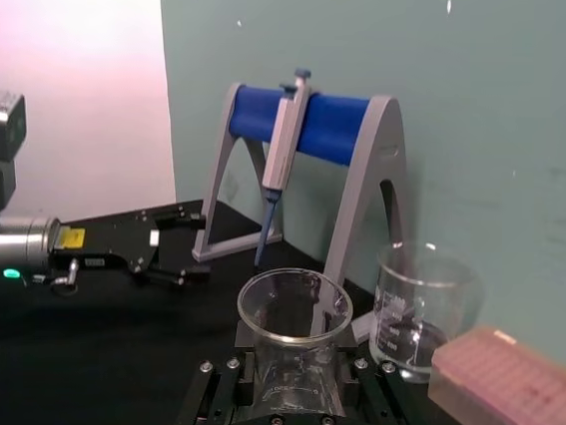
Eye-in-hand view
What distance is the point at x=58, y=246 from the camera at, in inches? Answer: 14.4 in
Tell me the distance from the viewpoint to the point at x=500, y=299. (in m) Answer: 0.405 m
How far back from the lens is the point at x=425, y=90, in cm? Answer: 42.9 cm
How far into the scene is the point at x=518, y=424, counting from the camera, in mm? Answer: 306 mm
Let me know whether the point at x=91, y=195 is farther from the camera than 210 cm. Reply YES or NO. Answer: NO
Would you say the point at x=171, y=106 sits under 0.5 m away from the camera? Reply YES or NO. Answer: NO
